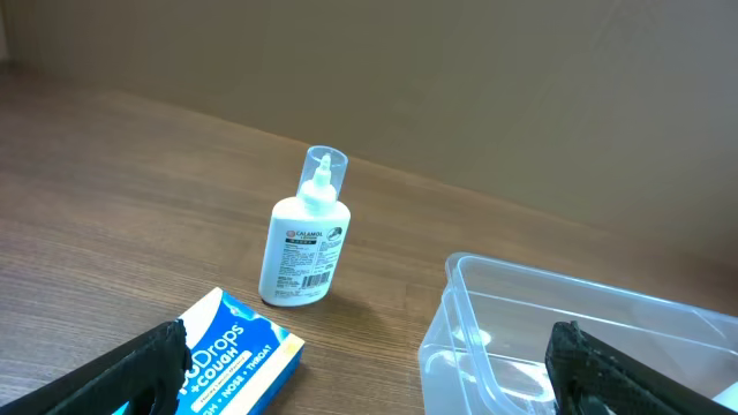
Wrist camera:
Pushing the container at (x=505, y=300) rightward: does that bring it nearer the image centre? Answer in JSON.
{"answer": "no"}
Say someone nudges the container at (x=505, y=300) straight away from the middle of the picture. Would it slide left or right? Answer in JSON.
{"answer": "right"}
